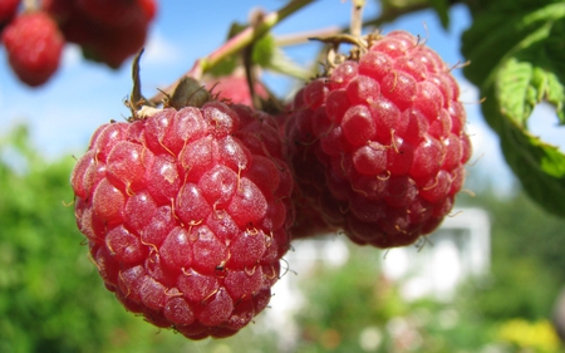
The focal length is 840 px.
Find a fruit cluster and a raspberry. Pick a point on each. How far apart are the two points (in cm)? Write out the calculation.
Fruit cluster: pixel (268, 182), depth: about 7.6 cm
Raspberry: pixel (187, 214), depth: about 7.4 cm
Gap in the image plane: about 0.8 cm
Depth gap = 7.6 - 7.4 = 0.2 cm
Distance = sqrt(gap in the image plane^2 + depth gap^2) = sqrt(0.8^2 + 0.2^2) = 0.8 cm
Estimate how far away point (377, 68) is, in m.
0.08
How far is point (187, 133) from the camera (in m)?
0.07
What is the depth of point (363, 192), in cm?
8.1
